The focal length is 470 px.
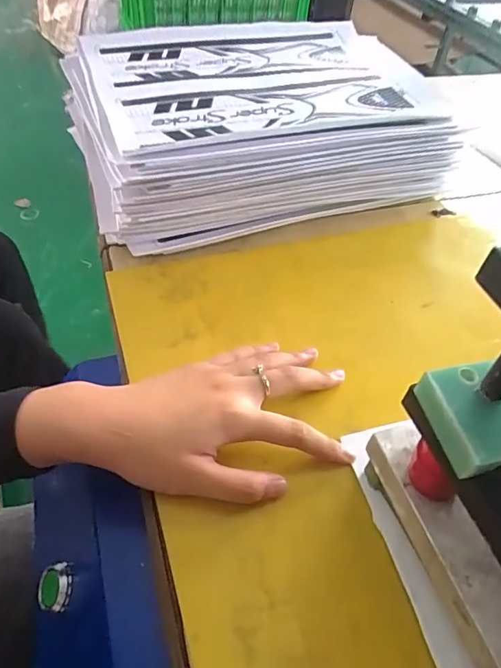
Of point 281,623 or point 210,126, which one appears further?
point 210,126

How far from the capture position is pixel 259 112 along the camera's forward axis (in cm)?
43.8

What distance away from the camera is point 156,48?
1.586ft

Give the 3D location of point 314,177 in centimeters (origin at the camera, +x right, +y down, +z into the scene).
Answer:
(5.5, -13.5, 40.7)

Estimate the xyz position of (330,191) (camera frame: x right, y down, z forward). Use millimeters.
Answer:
(73, -130, 431)

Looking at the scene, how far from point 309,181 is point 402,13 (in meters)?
2.41

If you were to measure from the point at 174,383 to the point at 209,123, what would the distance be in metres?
0.24

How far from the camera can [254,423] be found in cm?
27.8

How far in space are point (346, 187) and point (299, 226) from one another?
0.191 feet

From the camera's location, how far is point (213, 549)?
26.2 centimetres

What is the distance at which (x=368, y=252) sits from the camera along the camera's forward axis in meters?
0.43

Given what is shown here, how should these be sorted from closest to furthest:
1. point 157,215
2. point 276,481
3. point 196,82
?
point 276,481, point 157,215, point 196,82

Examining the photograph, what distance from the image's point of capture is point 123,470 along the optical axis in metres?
0.27

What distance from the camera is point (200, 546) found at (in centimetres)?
26.2

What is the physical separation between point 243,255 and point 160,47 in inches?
9.74

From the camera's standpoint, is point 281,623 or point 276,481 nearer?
point 281,623

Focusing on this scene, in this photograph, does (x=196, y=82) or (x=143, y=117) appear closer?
(x=143, y=117)

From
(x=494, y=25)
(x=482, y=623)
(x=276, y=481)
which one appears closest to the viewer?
(x=482, y=623)

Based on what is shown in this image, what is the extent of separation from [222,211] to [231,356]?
14.1 centimetres

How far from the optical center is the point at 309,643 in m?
0.24

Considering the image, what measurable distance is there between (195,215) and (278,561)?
0.27 m

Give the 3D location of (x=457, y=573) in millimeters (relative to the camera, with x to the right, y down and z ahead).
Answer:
(98, 114, 226)

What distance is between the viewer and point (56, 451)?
269mm
